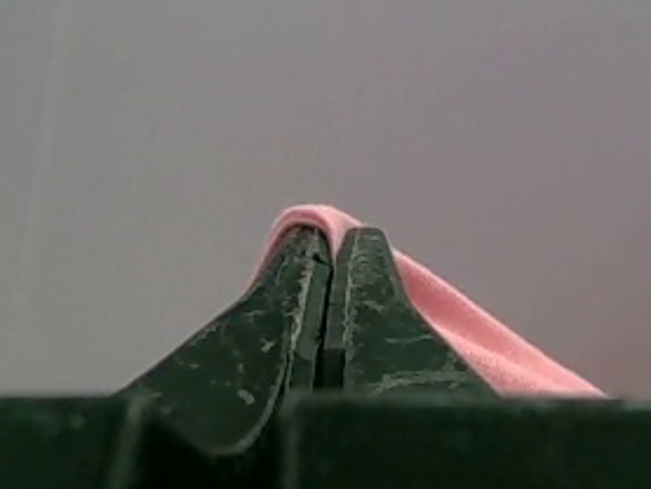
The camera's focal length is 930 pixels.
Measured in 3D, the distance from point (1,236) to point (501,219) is 47.4 cm.
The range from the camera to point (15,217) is 76.8 cm.
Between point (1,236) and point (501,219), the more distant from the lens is point (501,219).
